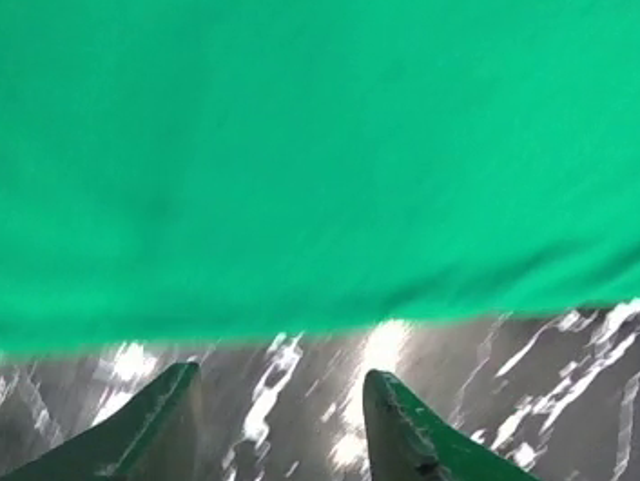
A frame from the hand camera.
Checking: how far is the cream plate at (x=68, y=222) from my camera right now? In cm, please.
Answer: I can't spot any cream plate.
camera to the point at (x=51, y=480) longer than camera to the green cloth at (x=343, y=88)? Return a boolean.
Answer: false
